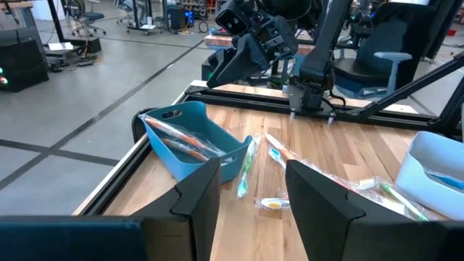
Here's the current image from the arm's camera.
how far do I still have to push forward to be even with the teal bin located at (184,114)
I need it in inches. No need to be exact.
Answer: 16 inches.
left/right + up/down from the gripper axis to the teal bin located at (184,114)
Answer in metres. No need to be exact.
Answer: Left 0.12 metres / down 0.09 metres.
